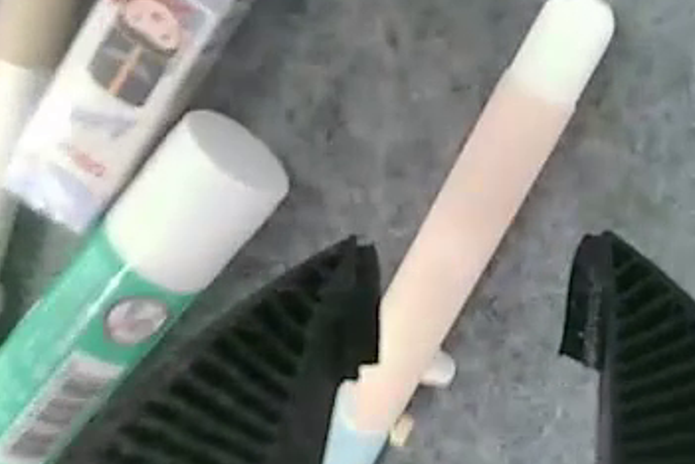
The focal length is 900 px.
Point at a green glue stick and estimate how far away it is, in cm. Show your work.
Position in the image: (210, 185)
Opposite edges: (51, 287), (140, 358)
Span in the image = √((140 - 51)² + (358 - 287)²) = 114 px
Physical span ≈ 1.8 cm
Depth = focal length · physical span / span in the image = 900 · 1.8 / 114 = 14.2 cm
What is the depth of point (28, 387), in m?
0.143
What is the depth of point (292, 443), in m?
0.098
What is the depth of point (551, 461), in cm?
15.8
